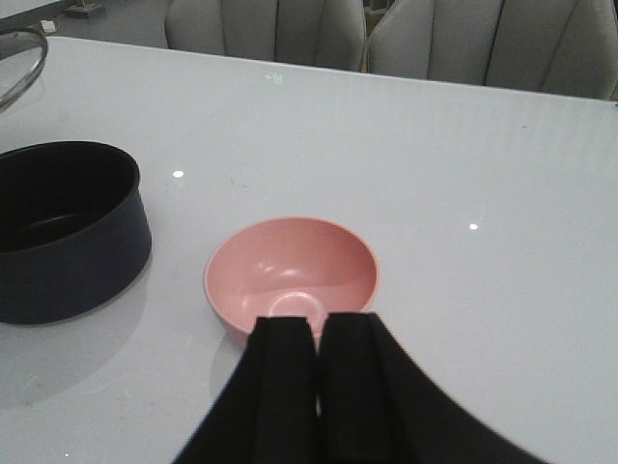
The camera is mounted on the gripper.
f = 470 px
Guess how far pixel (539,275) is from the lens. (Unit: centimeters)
44.0 cm, roughly.

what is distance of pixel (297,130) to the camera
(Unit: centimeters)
Its depth is about 68.0 cm.

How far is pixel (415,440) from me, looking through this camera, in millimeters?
68 mm.

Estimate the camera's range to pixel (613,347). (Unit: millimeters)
Its depth is about 374 mm.

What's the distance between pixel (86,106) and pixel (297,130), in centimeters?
It's about 34.3 cm.

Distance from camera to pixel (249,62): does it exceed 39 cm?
yep

